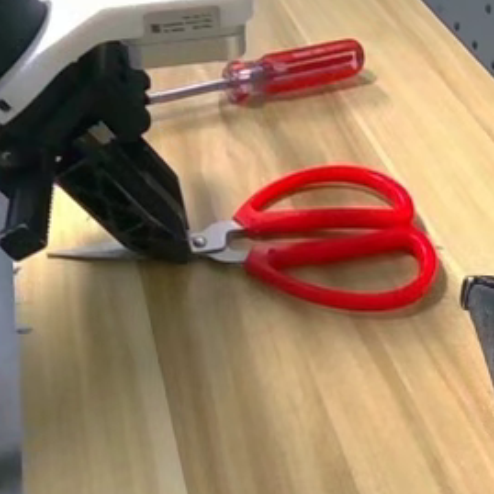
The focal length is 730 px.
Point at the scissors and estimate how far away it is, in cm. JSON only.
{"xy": [386, 226], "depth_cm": 32.2}
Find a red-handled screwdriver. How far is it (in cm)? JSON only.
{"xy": [336, 61], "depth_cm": 40.9}
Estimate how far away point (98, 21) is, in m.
0.223
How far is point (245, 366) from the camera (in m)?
0.272
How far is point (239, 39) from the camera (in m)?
0.231
